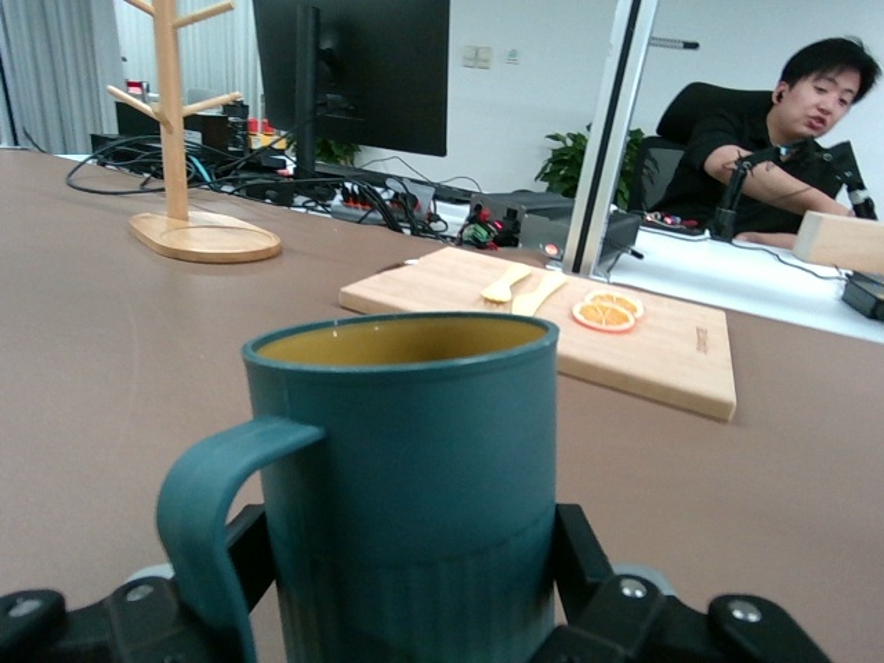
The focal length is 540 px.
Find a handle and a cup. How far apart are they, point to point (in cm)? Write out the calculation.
Handle: at (203, 482), depth ≈ 8.9 cm
Cup: at (401, 434), depth ≈ 10.3 cm
Difference in the image plane ≈ 3.3 cm
Depth difference = 10.3 − 8.9 = 1.4 cm
Straight-line distance = √(difference in the image plane² + depth difference²) = √(3.3² + 1.4²) = 3.6 cm
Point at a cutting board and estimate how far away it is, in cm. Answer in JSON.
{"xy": [670, 359], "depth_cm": 42.7}
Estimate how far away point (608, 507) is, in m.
0.271
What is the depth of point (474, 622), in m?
0.115
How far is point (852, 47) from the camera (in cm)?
137.1
